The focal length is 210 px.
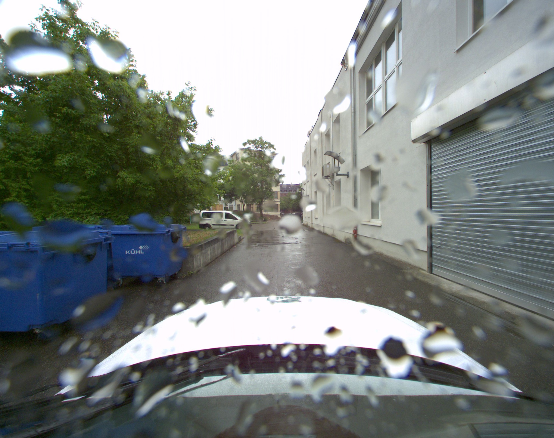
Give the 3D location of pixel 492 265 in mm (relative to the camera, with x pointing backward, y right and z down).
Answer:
(-3605, 3686, 828)

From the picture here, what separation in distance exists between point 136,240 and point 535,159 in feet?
22.6

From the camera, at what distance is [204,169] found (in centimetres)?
1064

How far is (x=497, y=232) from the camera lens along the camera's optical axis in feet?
11.7

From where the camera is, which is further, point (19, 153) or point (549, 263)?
point (19, 153)

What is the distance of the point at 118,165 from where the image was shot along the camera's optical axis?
7.78 m

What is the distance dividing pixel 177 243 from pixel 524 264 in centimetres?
628

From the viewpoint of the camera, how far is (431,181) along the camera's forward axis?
4.99 m

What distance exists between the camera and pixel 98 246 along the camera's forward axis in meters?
3.06

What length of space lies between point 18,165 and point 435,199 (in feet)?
36.4

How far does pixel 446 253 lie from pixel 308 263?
11.2ft

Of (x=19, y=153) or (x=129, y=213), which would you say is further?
(x=129, y=213)

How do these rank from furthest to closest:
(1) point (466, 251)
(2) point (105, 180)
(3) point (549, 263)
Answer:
(2) point (105, 180)
(1) point (466, 251)
(3) point (549, 263)

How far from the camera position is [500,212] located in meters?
3.47

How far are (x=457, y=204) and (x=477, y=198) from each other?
1.29 feet

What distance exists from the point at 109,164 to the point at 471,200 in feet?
33.1

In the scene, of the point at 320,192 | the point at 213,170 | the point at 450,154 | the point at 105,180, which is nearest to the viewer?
the point at 450,154

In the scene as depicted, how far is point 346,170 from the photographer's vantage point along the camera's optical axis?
405 inches

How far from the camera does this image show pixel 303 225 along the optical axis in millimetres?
23827

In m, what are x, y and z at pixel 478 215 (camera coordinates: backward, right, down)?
(-3.83, 3.65, -0.04)

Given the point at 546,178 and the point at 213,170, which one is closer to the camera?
the point at 546,178

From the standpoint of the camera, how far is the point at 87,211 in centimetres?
658

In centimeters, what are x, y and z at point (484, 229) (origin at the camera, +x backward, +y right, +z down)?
(-375, 369, 21)
